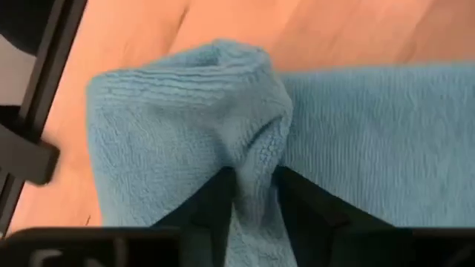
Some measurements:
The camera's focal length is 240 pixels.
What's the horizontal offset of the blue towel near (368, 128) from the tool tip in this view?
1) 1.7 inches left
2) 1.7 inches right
2
